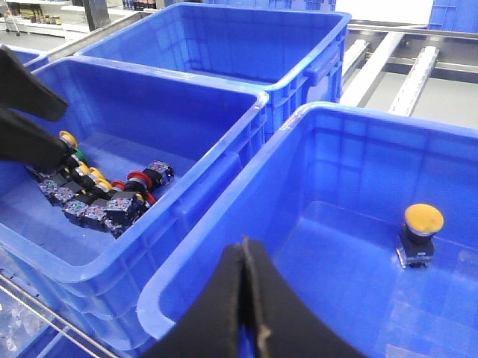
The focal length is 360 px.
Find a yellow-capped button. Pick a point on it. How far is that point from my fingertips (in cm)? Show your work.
Where the fingertips would meet: pixel (244, 270), depth: about 11.7 cm
Yellow-capped button: pixel (423, 218), depth: about 36.8 cm
Forward = object depth - fingertip depth = 36.8 - 11.7 = 25.1 cm
Right of the fingertips: about 18.1 cm
Down from the fingertips: about 1.5 cm
Straight-line distance = sqrt(forward^2 + right^2 + down^2) = sqrt(25.1^2 + 18.1^2 + 1.5^2) = 31.0 cm
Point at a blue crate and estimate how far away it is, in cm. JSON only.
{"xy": [324, 194], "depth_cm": 48.0}
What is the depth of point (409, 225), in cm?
37.0
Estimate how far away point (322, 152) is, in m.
0.440
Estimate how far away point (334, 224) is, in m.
0.463
